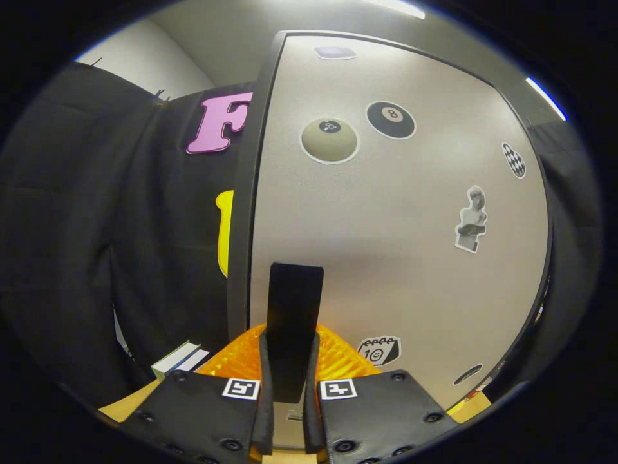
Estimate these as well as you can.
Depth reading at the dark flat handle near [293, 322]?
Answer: 4.4 in
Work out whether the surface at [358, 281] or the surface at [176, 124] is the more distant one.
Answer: The surface at [176, 124]
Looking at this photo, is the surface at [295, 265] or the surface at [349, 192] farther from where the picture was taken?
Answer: The surface at [349, 192]
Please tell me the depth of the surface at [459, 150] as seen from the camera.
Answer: 5.6 in
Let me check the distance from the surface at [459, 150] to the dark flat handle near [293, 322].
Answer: 8.3 in
